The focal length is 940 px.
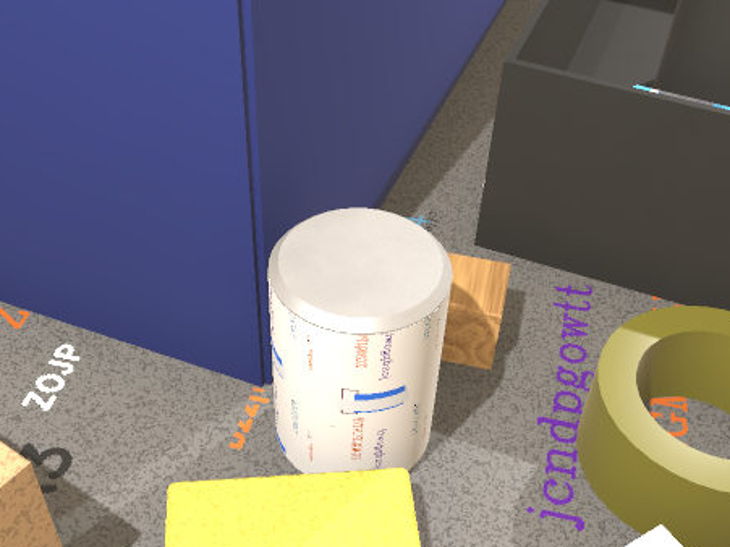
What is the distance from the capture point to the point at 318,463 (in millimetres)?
411

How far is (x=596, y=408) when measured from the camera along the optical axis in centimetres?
41.4

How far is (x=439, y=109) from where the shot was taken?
0.656 metres

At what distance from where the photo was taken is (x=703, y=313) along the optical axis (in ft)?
1.474

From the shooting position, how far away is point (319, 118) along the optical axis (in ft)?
1.412

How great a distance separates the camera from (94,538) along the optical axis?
1.312 feet

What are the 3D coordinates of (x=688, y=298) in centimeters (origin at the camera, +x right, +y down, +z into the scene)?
(18.1, 1.4, 51.9)

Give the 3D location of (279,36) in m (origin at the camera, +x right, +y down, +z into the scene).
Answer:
(-0.032, -0.090, 0.363)

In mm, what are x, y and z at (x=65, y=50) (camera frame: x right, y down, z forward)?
(-117, -86, 374)

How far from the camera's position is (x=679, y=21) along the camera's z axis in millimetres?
631

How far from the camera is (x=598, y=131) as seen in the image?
1.566 feet

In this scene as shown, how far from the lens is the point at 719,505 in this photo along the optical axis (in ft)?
1.242
